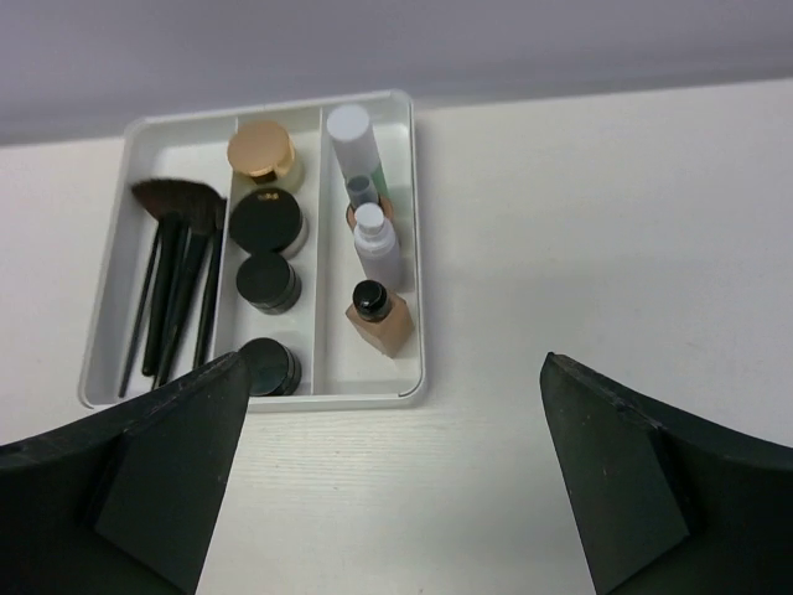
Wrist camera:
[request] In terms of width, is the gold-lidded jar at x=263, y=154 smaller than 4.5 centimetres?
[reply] no
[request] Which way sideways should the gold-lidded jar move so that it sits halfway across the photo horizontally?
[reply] right
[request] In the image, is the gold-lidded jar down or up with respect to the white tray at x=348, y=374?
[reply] up
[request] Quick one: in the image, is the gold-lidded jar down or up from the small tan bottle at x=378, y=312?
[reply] up
